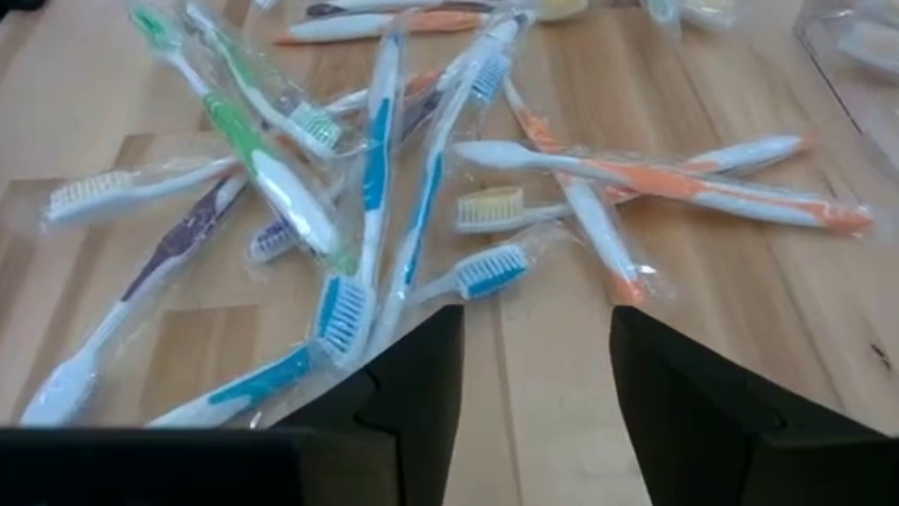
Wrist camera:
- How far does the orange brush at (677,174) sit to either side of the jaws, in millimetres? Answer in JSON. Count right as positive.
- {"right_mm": 73}
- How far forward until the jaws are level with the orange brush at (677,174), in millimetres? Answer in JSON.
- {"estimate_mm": 126}
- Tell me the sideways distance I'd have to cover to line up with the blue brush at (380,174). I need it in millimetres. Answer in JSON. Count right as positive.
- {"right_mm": -56}
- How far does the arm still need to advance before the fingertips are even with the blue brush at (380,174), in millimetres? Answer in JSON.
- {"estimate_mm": 112}
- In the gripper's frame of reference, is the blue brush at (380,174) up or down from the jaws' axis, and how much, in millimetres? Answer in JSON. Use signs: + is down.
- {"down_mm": -6}
